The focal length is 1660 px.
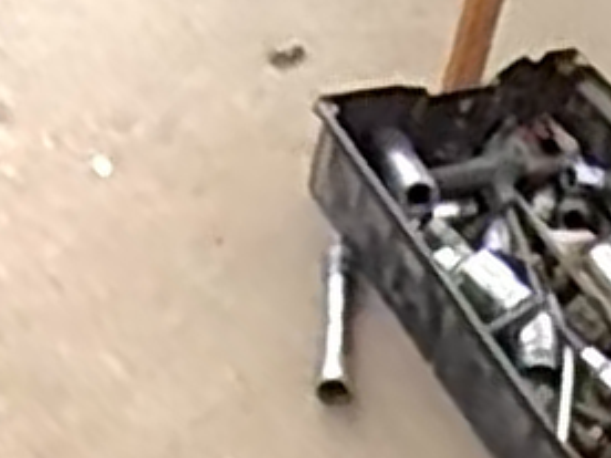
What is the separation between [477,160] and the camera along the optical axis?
1.098 m

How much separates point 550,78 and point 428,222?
0.151 m

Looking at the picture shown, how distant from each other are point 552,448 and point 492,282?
14.4 centimetres

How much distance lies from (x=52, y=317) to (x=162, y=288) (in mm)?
74

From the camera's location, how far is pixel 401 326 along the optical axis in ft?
3.355

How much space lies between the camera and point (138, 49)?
1.170m

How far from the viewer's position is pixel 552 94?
3.706 feet

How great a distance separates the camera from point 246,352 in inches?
38.93

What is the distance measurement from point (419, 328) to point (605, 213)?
0.530 ft

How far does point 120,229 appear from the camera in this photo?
1048mm

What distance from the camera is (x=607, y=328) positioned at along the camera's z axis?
39.72 inches

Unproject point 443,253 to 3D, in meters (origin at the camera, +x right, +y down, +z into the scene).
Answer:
(0.085, 0.015, 1.034)

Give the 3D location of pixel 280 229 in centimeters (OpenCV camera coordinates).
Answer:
(-1.7, 0.0, 107.1)

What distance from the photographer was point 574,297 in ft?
3.375

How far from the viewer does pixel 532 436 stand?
0.923m

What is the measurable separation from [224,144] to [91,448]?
281 millimetres

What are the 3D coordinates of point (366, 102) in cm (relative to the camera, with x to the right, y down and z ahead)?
(3.9, -8.1, 106.7)

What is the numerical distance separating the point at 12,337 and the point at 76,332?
0.038m
